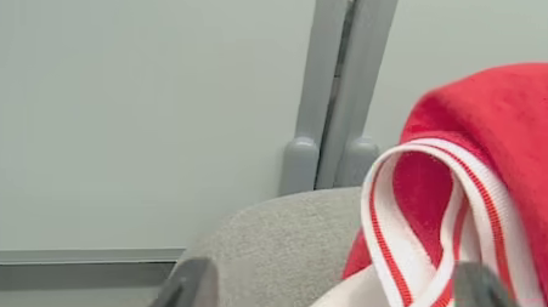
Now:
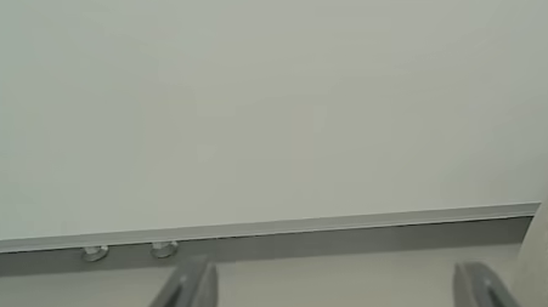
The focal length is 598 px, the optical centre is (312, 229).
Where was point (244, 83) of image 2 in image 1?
out of view
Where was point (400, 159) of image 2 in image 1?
[80, 195]
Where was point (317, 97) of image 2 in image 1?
out of view
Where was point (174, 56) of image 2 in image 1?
out of view
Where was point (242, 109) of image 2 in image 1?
out of view
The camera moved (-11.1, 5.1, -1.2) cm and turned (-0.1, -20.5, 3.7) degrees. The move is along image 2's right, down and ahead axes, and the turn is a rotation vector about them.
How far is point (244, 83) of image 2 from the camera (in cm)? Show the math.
Match in image 1: out of view, so can't triangulate
Depth ~ 63.3 cm
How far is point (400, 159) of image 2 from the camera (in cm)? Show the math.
Match in image 1: (80, 195)
Lens distortion: small
Corrected for the turn = (80, 195) rotated by (0.1, 20.5, -3.7) degrees = (303, 204)
Shift in x = 303 - 400 = -97 px
Pixels from centre = 303 - 312 = -9 px
Depth = (focal length * move right - pixels from centre * move ahead) / shift = (598 * (-11.1) - (-9) * (-1.2)) / (-97) = (-6637.8 - 10.8) / (-97) = -6648.6 / (-97) = 68.5 cm
